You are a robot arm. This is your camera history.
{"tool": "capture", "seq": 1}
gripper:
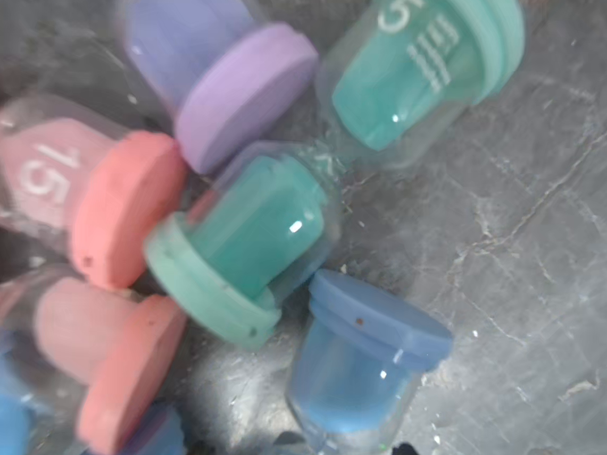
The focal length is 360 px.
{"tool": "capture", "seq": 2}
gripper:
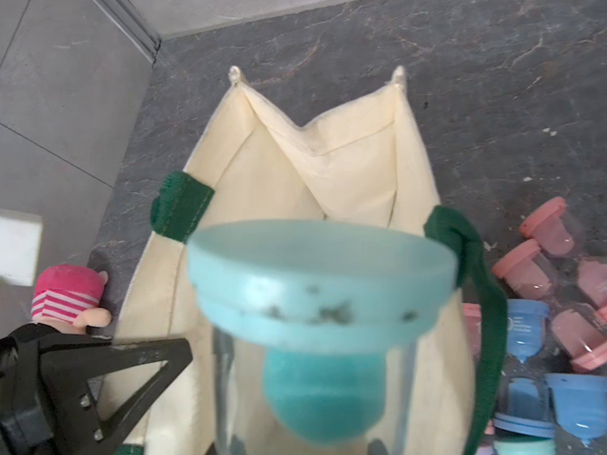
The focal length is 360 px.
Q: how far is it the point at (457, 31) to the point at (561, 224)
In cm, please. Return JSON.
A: {"estimate_cm": 26.5}
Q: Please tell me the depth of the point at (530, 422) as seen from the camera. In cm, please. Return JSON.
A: {"estimate_cm": 26.6}
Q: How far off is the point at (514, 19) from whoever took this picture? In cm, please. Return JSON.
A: {"estimate_cm": 43.6}
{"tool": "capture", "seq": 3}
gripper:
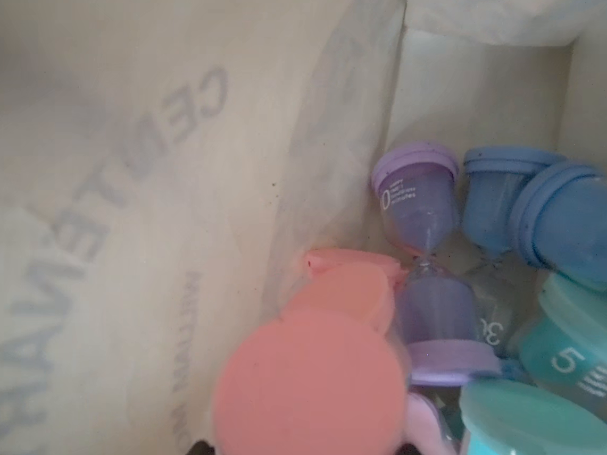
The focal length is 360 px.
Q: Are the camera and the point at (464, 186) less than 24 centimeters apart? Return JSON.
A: {"estimate": true}
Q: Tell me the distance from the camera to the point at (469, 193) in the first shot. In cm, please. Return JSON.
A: {"estimate_cm": 12.6}
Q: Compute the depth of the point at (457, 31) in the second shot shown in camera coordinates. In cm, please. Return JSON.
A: {"estimate_cm": 46.1}
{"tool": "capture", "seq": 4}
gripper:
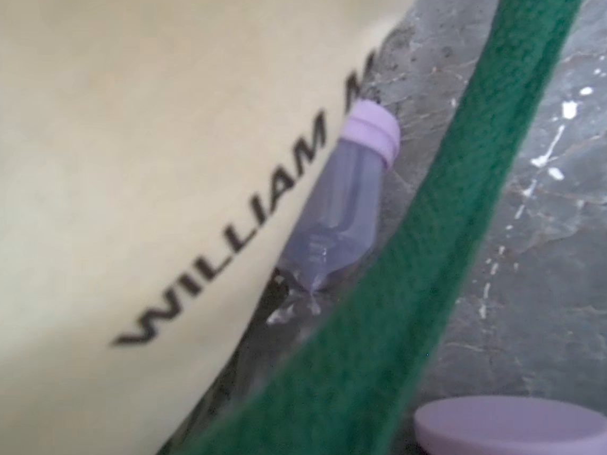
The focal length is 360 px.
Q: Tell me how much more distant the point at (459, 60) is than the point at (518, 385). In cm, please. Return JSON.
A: {"estimate_cm": 2.5}
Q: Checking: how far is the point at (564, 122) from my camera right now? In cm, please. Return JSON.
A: {"estimate_cm": 11.7}
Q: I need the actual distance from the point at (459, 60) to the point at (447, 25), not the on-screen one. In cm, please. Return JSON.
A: {"estimate_cm": 1.4}
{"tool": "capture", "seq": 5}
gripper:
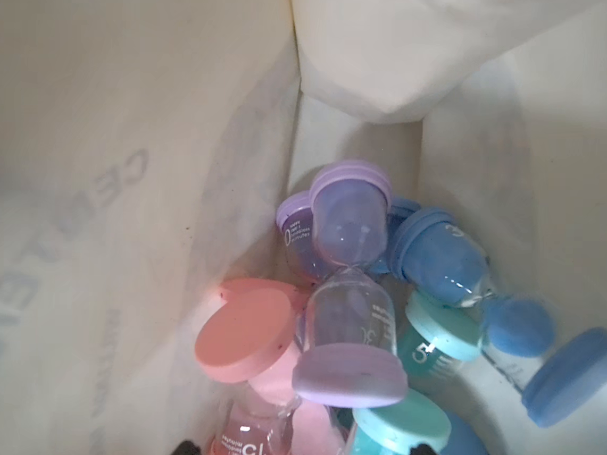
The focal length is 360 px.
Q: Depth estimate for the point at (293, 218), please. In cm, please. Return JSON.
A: {"estimate_cm": 20.0}
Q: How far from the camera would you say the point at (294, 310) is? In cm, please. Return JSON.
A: {"estimate_cm": 15.4}
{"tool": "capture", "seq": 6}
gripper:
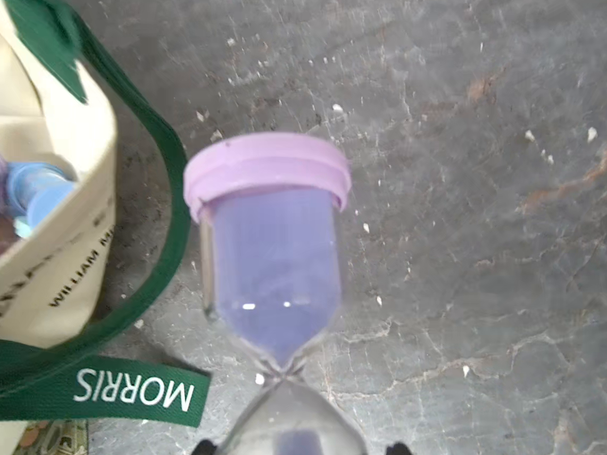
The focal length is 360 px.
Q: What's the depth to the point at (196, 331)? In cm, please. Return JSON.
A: {"estimate_cm": 28.6}
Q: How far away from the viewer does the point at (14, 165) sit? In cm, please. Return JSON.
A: {"estimate_cm": 28.4}
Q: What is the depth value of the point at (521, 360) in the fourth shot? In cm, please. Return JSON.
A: {"estimate_cm": 10.6}
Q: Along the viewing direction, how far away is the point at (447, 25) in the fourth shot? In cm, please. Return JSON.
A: {"estimate_cm": 13.4}
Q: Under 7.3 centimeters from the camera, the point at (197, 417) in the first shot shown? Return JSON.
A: {"estimate": false}
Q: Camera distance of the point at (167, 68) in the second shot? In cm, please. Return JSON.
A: {"estimate_cm": 68.5}
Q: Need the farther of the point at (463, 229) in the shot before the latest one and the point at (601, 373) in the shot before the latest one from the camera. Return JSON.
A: {"estimate": "point at (463, 229) in the shot before the latest one"}
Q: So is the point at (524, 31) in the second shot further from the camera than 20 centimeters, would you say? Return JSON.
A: {"estimate": true}
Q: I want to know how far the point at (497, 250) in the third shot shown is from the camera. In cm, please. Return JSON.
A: {"estimate_cm": 16.3}
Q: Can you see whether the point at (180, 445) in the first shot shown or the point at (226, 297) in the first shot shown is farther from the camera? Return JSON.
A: {"estimate": "point at (180, 445) in the first shot shown"}
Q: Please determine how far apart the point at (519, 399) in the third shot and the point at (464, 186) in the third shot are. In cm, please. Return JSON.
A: {"estimate_cm": 9.8}
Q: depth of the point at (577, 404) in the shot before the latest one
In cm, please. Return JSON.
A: {"estimate_cm": 12.3}
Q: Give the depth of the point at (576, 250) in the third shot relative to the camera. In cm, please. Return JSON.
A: {"estimate_cm": 13.0}
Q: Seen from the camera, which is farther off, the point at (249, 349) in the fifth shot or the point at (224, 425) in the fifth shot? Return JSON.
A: {"estimate": "point at (224, 425) in the fifth shot"}
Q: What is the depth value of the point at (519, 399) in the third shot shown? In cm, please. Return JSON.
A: {"estimate_cm": 12.0}
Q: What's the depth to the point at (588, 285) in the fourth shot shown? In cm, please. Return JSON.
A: {"estimate_cm": 10.6}
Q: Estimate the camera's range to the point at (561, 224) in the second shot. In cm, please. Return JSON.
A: {"estimate_cm": 32.7}
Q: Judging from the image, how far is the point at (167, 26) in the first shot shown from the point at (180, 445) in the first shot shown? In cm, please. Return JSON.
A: {"estimate_cm": 11.2}
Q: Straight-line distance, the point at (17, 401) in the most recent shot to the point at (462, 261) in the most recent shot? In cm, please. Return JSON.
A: {"estimate_cm": 29.2}
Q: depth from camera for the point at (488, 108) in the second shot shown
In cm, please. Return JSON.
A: {"estimate_cm": 40.9}
